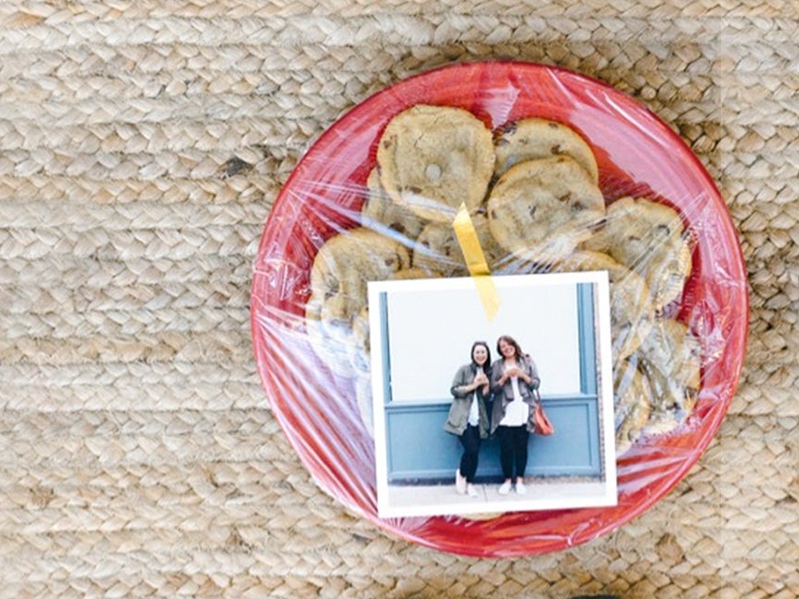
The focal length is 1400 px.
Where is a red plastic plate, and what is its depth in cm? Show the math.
Position in the image: (621, 174)
Edge pixels: (257, 362), (731, 222)
Size in the image = √((731 - 257)² + (362 - 222)²) = 494 px
True size ≈ 28.3 cm
Distance = focal length · true size / size in the image = 1400 · 28.3 / 494 = 80.2 cm
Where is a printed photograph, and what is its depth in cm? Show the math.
Position in the image: (492, 394)
Edge pixels: (374, 429), (608, 358)
Size in the image = √((608 - 374)² + (429 - 358)²) = 245 px
True size ≈ 13.7 cm
Distance = focal length · true size / size in the image = 1400 · 13.7 / 245 = 78.3 cm
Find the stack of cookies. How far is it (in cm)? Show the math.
Position in the image: (513, 238)
Edge pixels: (367, 195), (697, 341)
Size in the image = √((697 - 367)² + (341 - 195)²) = 361 px
True size ≈ 20.5 cm
Distance = focal length · true size / size in the image = 1400 · 20.5 / 361 = 79.5 cm
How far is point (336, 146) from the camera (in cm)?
79.9
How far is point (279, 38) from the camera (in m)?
0.875
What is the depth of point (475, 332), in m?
0.781
